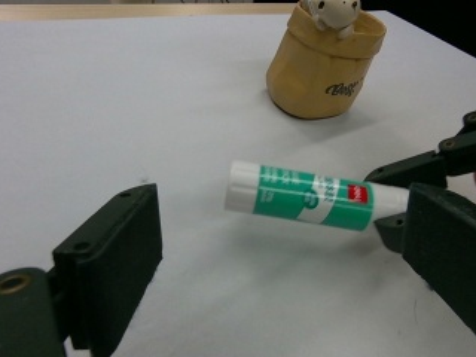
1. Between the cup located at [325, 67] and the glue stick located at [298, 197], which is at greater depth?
The cup.
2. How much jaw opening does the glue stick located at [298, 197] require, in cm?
Roughly 2.3 centimetres.
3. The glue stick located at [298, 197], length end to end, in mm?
Roughly 83 millimetres.
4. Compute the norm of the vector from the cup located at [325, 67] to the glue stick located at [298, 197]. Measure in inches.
Roughly 5.4 inches.
